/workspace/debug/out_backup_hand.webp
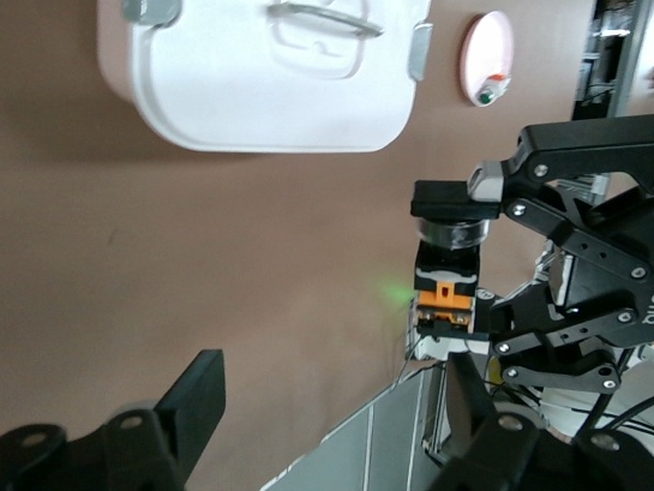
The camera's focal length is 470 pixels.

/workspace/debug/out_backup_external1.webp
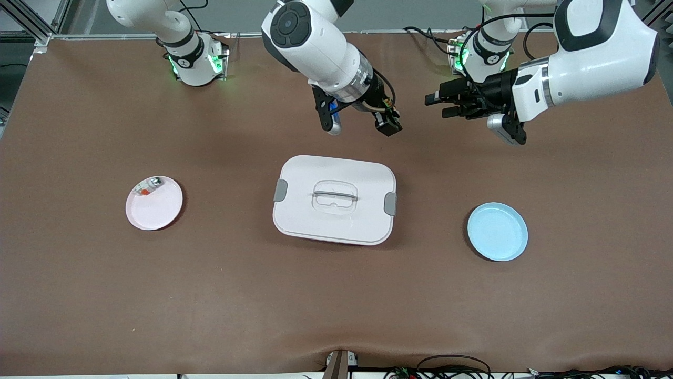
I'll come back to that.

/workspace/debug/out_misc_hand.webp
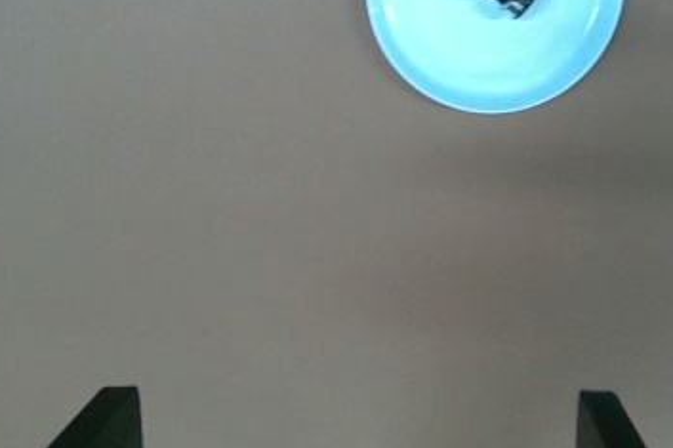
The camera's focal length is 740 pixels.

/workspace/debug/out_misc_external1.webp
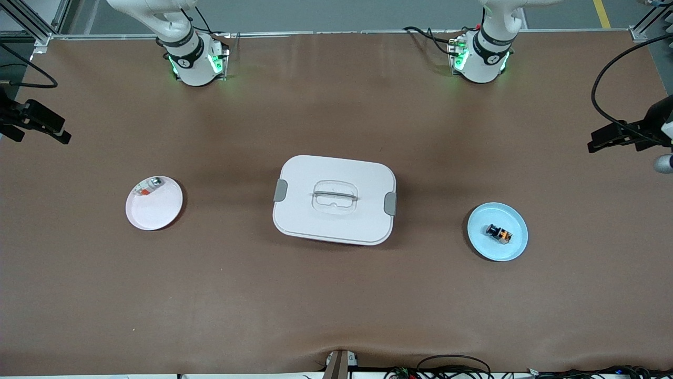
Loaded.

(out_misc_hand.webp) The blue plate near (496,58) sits 425 mm from the gripper's fingertips.
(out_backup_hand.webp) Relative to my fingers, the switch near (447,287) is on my right.
